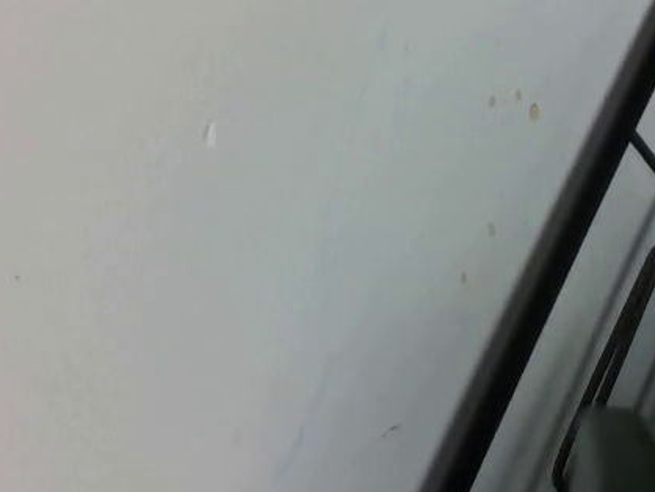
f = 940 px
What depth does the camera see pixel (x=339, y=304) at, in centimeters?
29.7
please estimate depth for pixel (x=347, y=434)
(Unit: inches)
12.1
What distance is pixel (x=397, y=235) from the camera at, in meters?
0.308
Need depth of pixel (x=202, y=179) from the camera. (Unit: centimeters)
25.4
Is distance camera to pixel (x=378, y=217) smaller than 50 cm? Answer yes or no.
yes
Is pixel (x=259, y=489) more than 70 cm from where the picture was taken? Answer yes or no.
no
